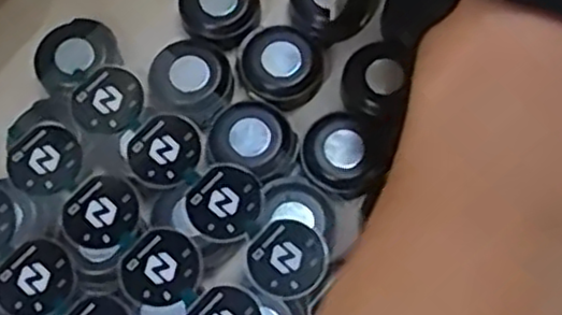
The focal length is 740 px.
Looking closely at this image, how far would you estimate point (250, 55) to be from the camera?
26.2 cm

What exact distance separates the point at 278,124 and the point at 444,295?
0.114 meters

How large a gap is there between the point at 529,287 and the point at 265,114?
0.122 meters

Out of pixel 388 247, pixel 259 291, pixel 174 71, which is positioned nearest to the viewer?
pixel 388 247

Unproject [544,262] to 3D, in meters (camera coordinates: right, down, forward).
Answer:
(0.055, 0.022, 0.155)

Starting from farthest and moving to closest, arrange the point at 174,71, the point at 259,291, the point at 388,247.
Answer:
1. the point at 174,71
2. the point at 259,291
3. the point at 388,247

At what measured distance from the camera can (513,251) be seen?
153mm

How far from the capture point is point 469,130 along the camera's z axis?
0.162 m

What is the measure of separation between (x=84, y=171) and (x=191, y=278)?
0.052 meters

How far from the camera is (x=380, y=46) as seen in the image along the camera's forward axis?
0.859 feet

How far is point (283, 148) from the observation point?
0.819ft

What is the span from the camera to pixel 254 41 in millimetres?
265

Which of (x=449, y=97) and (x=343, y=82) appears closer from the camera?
(x=449, y=97)

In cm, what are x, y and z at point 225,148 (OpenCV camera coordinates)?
(-1.9, -0.3, 25.0)

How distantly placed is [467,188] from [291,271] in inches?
3.58

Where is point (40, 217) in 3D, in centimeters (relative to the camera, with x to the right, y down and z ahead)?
(-7.8, 2.0, 24.3)

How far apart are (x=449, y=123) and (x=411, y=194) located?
1.8 centimetres

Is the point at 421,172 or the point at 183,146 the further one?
the point at 183,146

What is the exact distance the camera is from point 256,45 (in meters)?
0.263

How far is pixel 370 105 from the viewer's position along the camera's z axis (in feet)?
0.840

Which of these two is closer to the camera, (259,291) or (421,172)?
(421,172)

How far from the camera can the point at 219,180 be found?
0.245 m

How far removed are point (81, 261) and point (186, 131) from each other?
0.054 m
